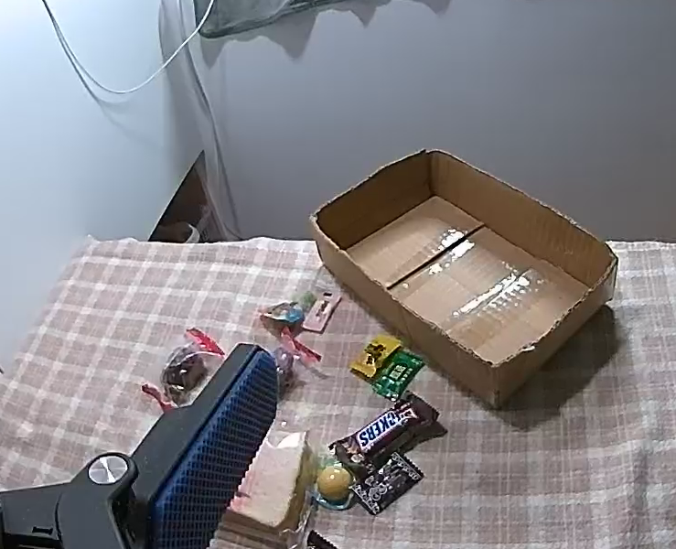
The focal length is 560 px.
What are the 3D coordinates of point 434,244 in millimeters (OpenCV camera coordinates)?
(102, -31, 588)

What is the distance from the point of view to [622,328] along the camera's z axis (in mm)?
467

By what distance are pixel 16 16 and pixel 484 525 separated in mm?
720

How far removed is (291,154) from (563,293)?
26.93 inches

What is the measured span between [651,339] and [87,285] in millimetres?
626

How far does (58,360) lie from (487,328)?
462mm

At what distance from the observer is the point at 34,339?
603 millimetres

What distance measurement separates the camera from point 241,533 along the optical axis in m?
0.407

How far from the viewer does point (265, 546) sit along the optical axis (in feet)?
1.303

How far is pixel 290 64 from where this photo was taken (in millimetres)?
931

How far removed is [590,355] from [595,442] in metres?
0.090

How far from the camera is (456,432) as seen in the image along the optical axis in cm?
43.9

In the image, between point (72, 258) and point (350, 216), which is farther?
point (72, 258)

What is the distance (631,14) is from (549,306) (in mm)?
564

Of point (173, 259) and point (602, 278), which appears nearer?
point (602, 278)

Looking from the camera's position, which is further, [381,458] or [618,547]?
[381,458]

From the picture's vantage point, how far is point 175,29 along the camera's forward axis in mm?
911

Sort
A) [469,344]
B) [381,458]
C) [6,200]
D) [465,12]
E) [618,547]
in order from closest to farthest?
[618,547] < [381,458] < [469,344] < [6,200] < [465,12]

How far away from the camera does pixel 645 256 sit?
0.518 meters

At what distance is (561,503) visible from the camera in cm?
37.0

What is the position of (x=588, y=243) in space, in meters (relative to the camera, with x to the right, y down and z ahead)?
(0.227, -0.025, 0.478)

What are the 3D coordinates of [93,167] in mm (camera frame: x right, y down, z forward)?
(-365, -139, 763)

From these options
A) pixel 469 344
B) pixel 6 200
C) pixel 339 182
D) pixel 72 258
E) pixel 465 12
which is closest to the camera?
pixel 469 344
